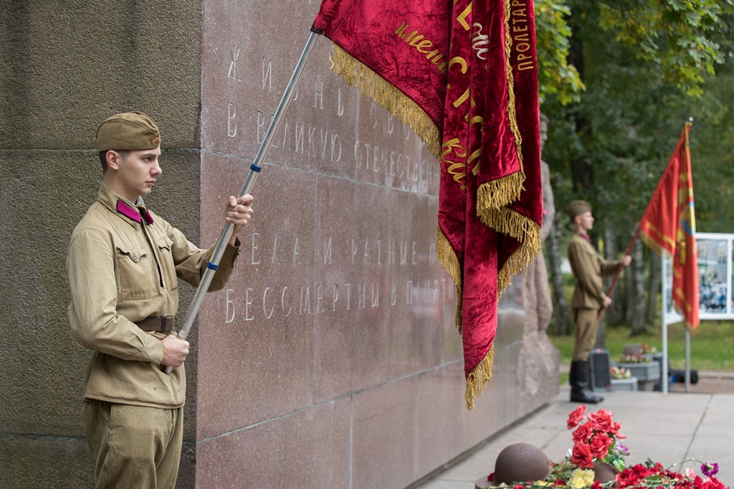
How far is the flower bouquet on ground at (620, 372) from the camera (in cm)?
1275.0
